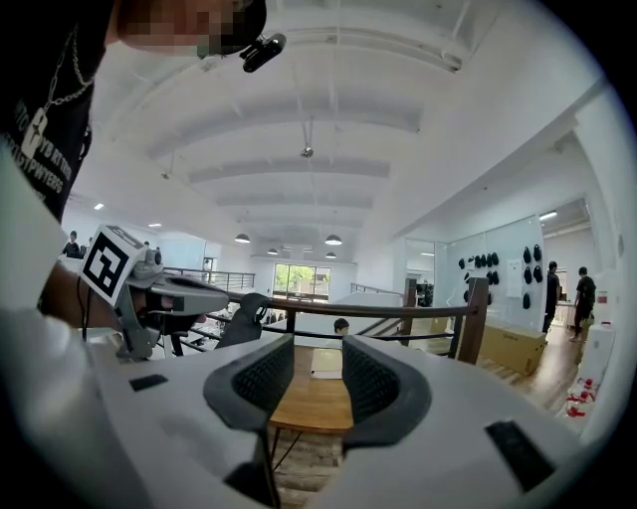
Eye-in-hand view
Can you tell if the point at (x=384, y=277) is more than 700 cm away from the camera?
nope
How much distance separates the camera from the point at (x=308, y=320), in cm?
238.1 cm
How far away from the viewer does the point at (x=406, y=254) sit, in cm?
338.0 cm
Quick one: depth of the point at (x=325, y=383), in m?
0.553 m
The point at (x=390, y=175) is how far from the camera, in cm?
296.4 cm
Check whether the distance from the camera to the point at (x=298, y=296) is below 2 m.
nope
